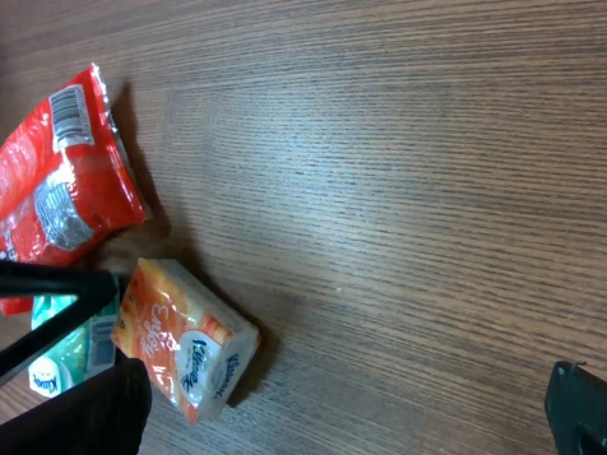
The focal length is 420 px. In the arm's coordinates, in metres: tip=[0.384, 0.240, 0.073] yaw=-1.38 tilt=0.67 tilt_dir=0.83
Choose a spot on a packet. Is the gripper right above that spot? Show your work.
Packet: pixel (52, 195)
Going straight down, the gripper lands at: (434, 331)
Error right in the image ≈ -0.213 m
Error up in the image ≈ 0.066 m
Image right, in the arm's axes = (cos(yaw), sin(yaw)) = (cos(-1.38), sin(-1.38)) = (0.190, -0.982)
Image up, in the arm's axes = (-sin(yaw), cos(yaw)) = (0.982, 0.190)
Move = error right · image right + error up · image up = -0.213 · (0.190, -0.982) + 0.066 · (0.982, 0.190) = (0.024, 0.222) m
Goal = tip + move = (0.384, 0.240) + (0.024, 0.222) = (0.408, 0.462) m
Length of the move = √(0.024² + 0.222²) = 0.223 m
Lined up (within 0.02 m)? 0.223 ≥ 0.02, so no
